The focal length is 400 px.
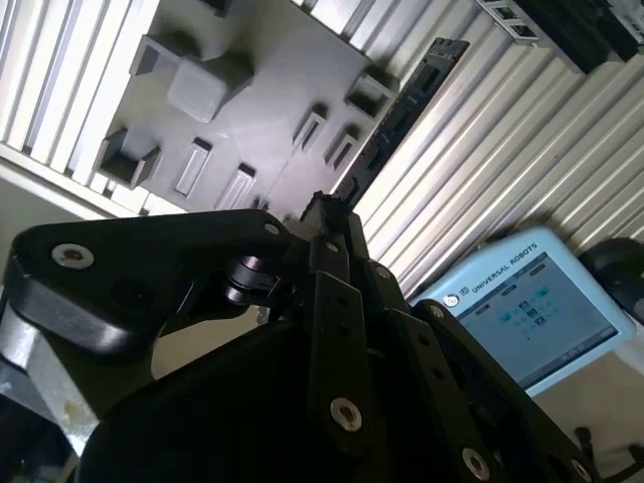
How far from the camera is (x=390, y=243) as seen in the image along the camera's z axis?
43.4cm

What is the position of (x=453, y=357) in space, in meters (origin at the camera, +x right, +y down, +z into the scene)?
(0.035, 0.031, 0.105)

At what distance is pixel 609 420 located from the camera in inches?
69.58

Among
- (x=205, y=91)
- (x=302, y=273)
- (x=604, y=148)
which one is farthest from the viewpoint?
(x=604, y=148)

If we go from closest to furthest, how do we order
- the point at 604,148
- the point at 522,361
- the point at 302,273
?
the point at 302,273, the point at 604,148, the point at 522,361

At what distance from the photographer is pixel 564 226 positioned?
427mm

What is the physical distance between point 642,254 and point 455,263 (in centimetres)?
20.9

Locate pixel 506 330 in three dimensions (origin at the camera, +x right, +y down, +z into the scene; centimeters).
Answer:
(21.5, 10.4, 45.9)

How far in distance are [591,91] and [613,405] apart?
1.901 metres

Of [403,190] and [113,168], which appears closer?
[113,168]

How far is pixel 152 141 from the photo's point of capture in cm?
36.9

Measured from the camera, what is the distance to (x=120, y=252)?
77mm

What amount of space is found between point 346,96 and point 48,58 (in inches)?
10.27

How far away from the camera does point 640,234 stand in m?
0.435

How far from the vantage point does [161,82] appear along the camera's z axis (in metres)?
0.345

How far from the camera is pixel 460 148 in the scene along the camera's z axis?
1.259 feet

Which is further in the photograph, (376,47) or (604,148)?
(604,148)

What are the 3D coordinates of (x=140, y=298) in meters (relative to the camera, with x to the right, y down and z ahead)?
(-0.032, 0.010, 0.070)

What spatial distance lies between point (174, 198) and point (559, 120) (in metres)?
0.378

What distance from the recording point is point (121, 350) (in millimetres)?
66

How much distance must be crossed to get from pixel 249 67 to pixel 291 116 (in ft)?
0.177
